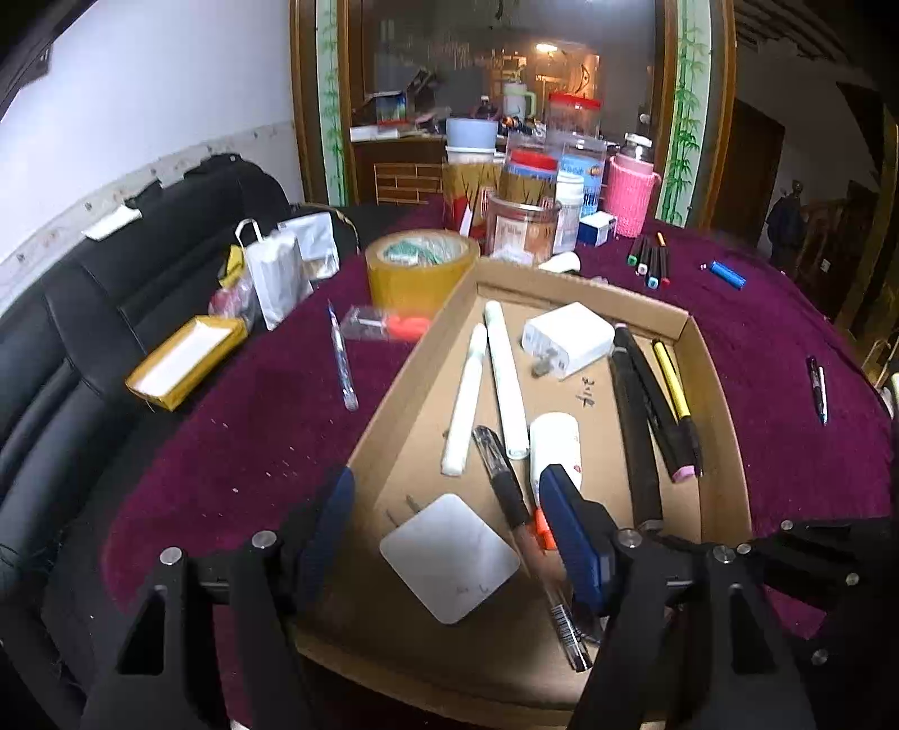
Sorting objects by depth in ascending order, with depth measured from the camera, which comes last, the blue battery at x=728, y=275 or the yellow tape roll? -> the blue battery
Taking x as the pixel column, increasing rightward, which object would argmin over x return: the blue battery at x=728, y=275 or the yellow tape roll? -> the yellow tape roll
